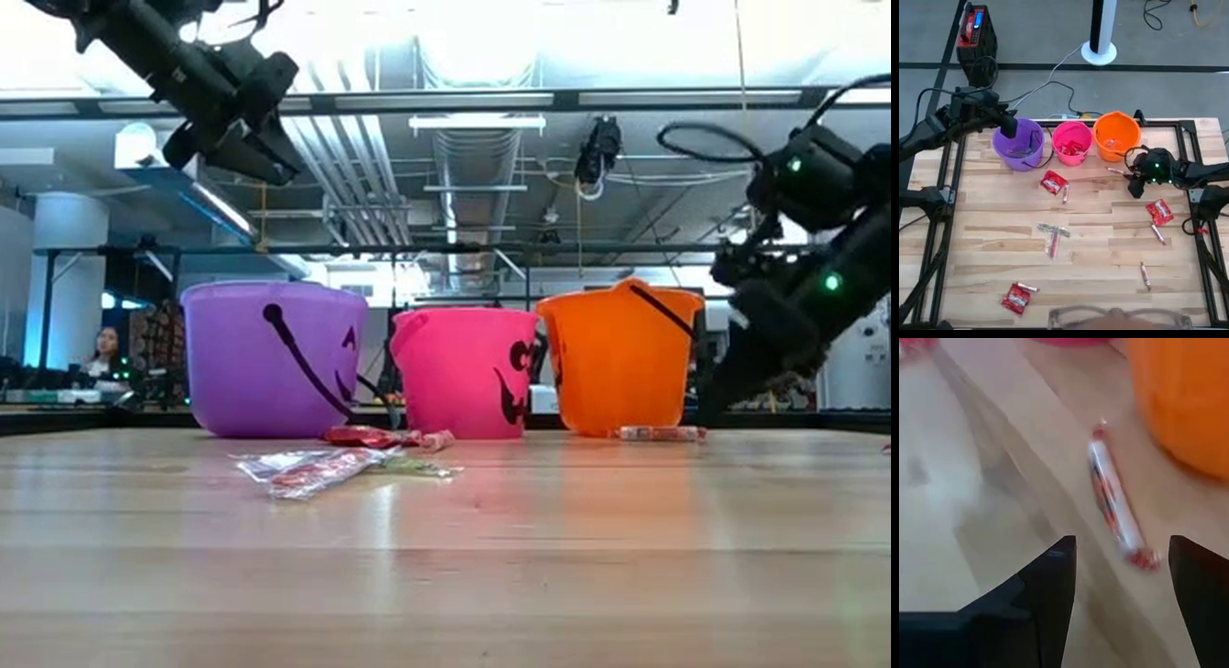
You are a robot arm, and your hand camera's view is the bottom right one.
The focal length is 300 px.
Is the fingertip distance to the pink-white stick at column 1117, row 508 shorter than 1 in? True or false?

False

